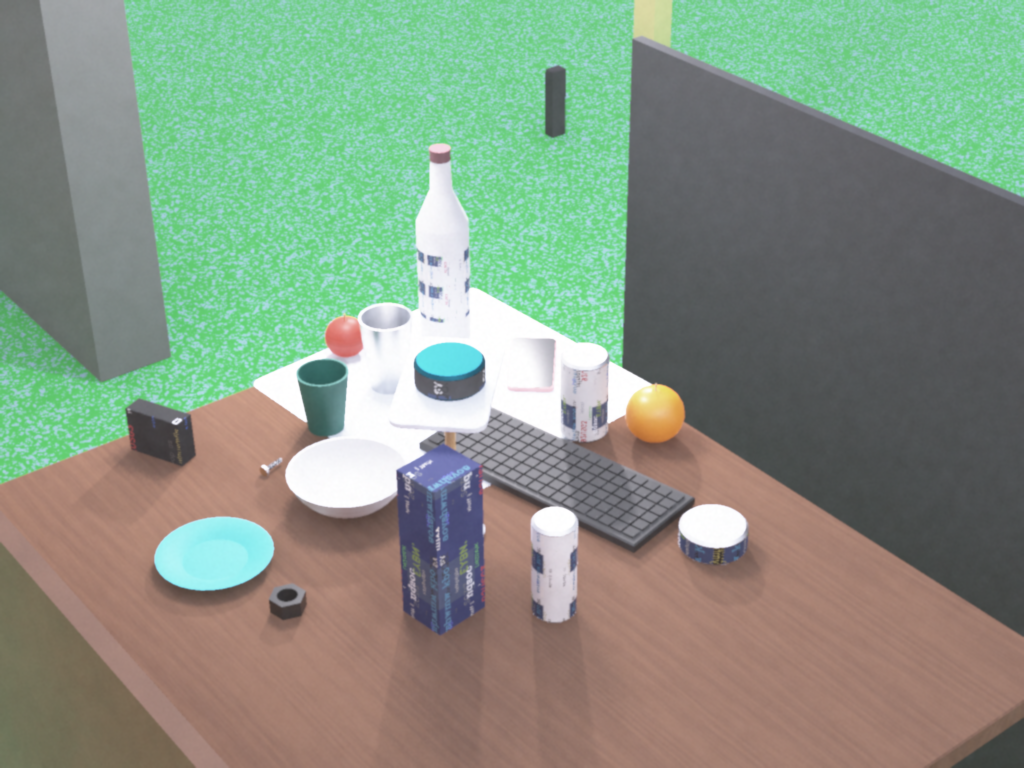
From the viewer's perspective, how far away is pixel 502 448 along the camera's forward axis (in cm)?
227.5

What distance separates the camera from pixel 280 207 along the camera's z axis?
4.834 metres

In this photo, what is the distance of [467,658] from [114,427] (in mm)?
2133

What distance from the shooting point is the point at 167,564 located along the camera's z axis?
208.1cm

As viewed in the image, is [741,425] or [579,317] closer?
[741,425]

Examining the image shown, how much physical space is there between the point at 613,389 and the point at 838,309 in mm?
350

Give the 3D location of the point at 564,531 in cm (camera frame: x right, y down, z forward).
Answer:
(5.9, 16.6, 193.1)

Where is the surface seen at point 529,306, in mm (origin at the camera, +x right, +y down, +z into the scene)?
(44, -197, 4348)

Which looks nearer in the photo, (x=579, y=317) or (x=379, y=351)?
(x=379, y=351)

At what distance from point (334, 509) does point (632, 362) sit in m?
0.925

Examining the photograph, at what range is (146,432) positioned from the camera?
2277mm

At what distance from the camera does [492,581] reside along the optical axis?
2067mm

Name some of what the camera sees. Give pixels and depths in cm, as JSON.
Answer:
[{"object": "nut", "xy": [287, 601], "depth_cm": 203.7}, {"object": "cup", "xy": [386, 344], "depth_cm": 236.5}]

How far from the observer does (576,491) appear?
86.42 inches

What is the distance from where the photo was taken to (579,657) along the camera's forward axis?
1950mm

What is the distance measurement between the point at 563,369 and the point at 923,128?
331.2cm

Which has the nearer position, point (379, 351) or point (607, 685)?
point (607, 685)

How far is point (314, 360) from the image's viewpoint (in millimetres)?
2331
